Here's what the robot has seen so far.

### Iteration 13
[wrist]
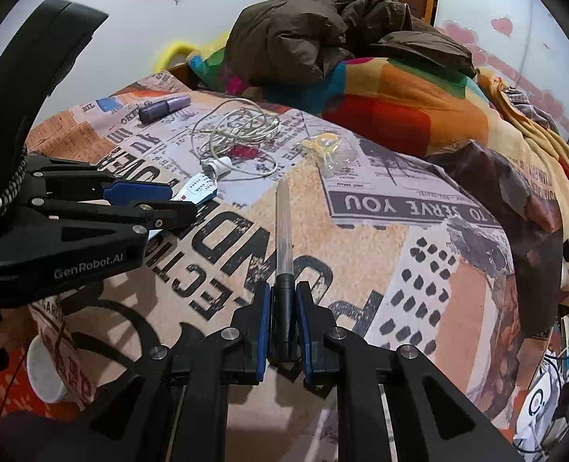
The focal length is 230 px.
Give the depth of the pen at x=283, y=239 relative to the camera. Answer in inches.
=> 5.8 inches
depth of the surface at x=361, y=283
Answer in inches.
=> 5.2 inches
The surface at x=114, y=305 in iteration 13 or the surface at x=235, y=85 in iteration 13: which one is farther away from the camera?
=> The surface at x=235, y=85 in iteration 13
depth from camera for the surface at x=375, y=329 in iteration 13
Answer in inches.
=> 4.5 inches

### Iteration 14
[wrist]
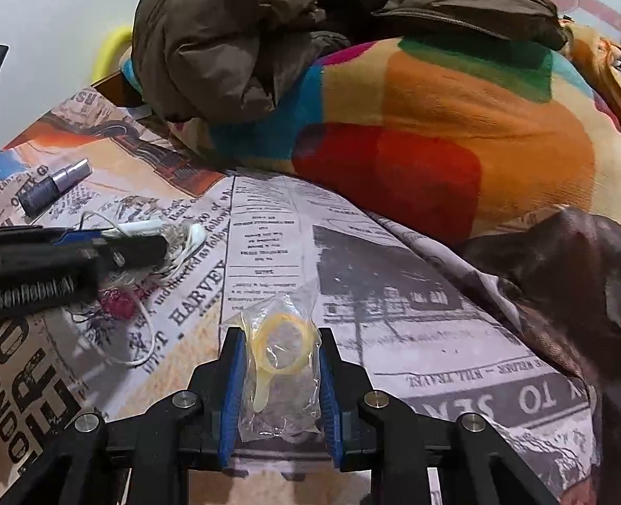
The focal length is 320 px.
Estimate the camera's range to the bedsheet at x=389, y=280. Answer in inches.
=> 7.0 inches
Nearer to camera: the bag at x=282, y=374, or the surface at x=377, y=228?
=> The bag at x=282, y=374
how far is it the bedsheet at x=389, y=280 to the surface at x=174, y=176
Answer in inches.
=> 7.4 inches
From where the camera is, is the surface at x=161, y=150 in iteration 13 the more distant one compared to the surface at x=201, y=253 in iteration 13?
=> Yes
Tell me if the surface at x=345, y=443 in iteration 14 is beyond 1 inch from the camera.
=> Yes
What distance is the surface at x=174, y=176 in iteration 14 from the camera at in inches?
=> 9.6 inches
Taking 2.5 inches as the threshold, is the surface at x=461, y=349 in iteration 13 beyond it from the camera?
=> Yes
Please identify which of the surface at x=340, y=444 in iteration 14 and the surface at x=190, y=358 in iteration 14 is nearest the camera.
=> The surface at x=340, y=444 in iteration 14
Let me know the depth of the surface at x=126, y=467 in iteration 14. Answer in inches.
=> 2.2 inches
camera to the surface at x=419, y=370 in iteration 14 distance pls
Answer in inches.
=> 5.7 inches
